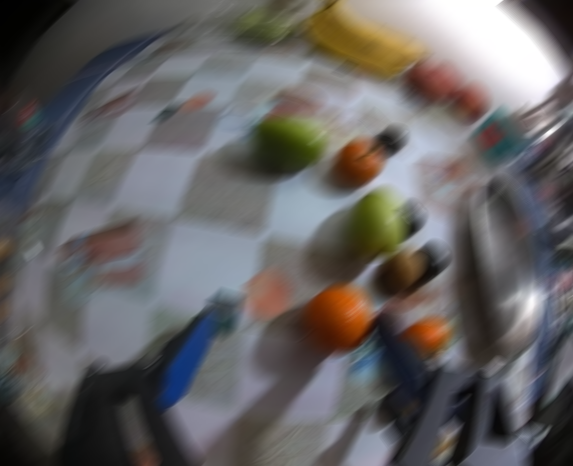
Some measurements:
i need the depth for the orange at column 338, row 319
107 millimeters.
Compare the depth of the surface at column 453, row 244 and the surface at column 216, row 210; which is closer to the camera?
The surface at column 216, row 210.
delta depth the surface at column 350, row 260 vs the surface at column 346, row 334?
50 millimeters.
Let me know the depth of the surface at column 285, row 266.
146 millimeters.
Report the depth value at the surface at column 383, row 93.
223 millimeters.
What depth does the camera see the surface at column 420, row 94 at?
243 millimeters.
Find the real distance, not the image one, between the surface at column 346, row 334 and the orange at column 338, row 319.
9 millimeters.
